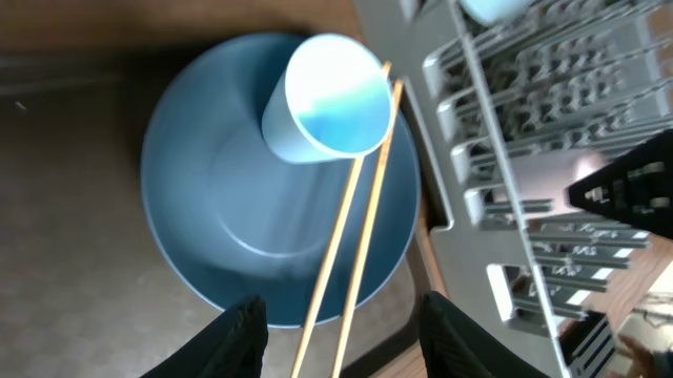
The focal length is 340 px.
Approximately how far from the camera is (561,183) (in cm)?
30.7

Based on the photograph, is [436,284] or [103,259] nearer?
[103,259]

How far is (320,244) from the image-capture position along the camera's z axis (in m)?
0.285

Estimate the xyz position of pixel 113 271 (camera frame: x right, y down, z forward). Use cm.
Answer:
(-14.6, 5.3, 21.8)

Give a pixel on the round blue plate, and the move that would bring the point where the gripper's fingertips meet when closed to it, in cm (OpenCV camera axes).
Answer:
(232,210), offset (-7.8, -1.8, 15.9)

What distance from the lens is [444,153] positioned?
11.89 inches

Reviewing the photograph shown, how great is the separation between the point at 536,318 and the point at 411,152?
17.9cm

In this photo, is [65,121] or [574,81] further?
[574,81]

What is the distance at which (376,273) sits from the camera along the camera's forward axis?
261 millimetres

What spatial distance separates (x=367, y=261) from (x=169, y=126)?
17.0 cm

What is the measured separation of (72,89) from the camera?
21.7 cm

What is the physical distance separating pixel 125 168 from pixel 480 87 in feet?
0.850

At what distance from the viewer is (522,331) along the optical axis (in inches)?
11.65

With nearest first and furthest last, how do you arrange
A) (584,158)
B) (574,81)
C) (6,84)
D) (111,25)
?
1. (6,84)
2. (111,25)
3. (584,158)
4. (574,81)

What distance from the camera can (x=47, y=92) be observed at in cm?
21.1

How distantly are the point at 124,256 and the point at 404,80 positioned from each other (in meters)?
0.261

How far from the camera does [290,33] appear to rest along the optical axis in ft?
0.976

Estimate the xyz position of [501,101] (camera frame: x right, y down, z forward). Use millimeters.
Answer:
(184, -100, 385)
